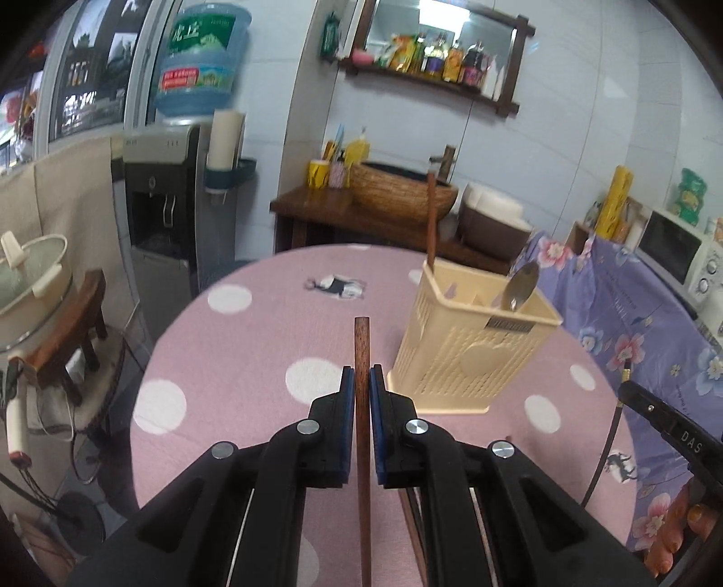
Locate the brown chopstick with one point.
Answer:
(361, 352)

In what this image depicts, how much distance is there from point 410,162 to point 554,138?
722mm

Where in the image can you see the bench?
[79,340]

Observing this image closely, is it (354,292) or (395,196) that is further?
(395,196)

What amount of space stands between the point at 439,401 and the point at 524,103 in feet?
4.243

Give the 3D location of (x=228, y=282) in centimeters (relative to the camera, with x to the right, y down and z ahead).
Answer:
(-22.3, -3.4, 42.5)

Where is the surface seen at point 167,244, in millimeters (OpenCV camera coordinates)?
(-648, -196, 746)

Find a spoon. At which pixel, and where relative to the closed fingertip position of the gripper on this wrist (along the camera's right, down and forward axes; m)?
[519,289], offset (0.170, -0.050, 0.133)

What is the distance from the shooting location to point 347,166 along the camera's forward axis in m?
1.020

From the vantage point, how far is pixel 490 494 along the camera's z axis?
0.052 metres

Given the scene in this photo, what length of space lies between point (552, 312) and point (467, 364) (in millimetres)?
106

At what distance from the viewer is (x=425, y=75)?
0.800 m

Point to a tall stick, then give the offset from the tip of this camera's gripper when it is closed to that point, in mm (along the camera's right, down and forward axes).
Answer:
[431,216], offset (63, -113, 107)

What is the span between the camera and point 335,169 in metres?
1.028

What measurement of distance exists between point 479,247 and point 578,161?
0.856 meters

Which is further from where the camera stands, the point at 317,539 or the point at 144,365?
the point at 144,365

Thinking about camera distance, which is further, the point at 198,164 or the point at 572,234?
the point at 572,234

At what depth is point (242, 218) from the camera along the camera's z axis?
3.051 ft

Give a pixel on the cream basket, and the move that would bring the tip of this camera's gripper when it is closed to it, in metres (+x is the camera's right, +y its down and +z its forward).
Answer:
[470,361], offset (0.103, 0.021, 0.115)

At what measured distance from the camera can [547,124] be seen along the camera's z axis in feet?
2.783

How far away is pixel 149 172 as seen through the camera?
1.857 feet

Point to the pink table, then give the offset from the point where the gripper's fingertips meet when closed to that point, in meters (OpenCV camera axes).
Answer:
(235, 361), offset (-0.152, 0.035, 0.173)

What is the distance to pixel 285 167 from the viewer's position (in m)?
0.839
